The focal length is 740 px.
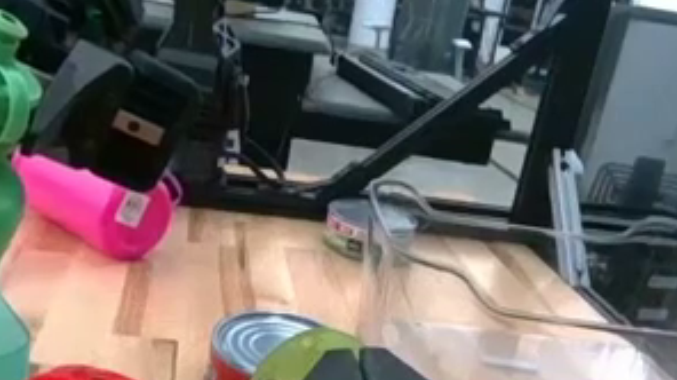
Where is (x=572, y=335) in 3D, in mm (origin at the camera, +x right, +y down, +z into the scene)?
(130, 82, 416)

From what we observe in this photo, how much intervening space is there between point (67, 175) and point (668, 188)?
5.768 feet

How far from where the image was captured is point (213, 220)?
707 millimetres

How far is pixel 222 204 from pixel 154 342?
29.4 cm

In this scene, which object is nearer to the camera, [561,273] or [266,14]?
[561,273]

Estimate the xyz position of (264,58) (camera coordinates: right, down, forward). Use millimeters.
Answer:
(-111, -190, 1093)

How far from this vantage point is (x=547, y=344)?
16.33 inches

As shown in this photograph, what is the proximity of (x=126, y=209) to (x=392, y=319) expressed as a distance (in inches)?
9.66

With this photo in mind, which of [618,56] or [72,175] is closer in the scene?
[72,175]

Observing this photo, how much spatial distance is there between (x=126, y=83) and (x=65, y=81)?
43mm

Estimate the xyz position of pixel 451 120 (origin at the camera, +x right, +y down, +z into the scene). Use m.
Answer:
(0.118, -0.072, 0.804)

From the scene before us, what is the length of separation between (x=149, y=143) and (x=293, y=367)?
5.09 inches

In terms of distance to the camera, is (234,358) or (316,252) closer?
(234,358)

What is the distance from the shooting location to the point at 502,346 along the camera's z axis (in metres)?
0.416

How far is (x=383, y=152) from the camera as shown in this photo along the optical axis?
80.3cm

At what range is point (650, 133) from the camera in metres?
2.036

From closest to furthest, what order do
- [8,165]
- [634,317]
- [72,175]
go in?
1. [8,165]
2. [72,175]
3. [634,317]

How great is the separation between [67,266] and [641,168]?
1765 millimetres

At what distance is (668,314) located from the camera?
0.631 metres

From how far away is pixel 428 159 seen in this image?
1133 mm

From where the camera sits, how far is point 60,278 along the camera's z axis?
1.750ft

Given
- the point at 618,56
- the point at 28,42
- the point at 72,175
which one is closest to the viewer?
the point at 28,42

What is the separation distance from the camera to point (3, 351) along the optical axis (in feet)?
0.965
